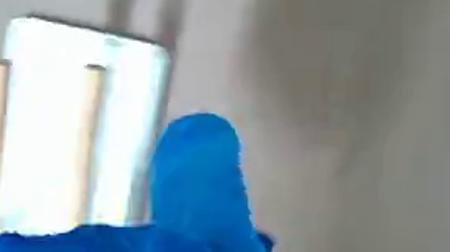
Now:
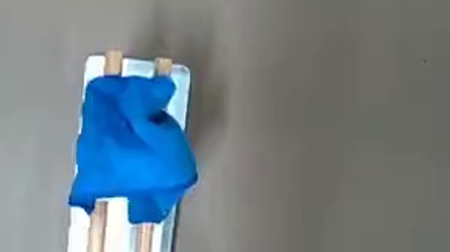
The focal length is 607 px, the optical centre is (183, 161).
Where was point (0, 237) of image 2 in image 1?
out of view
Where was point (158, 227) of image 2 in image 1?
out of view
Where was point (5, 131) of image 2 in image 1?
out of view
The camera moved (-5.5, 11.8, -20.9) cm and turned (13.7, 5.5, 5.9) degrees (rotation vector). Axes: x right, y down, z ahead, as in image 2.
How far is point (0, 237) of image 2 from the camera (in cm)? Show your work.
Match in image 1: out of view, so can't triangulate
Depth ≈ 62.3 cm
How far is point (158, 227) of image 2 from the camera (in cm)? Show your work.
Match in image 1: out of view, so can't triangulate
Depth ≈ 62.5 cm
